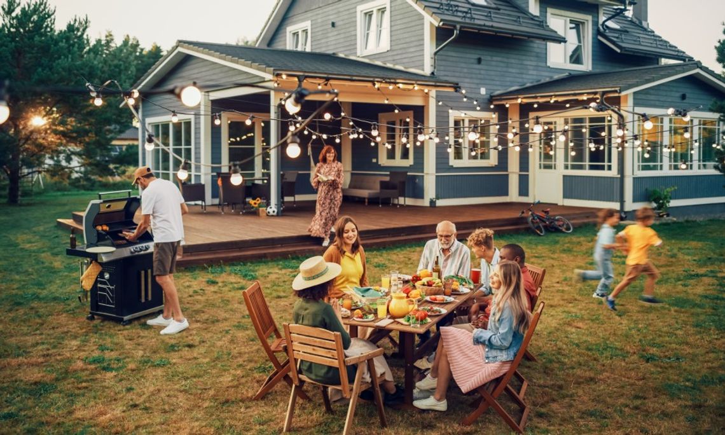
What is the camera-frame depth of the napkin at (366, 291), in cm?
519.3
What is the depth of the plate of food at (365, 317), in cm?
478.9
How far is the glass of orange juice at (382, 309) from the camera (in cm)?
478.5
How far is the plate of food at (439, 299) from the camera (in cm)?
516.4
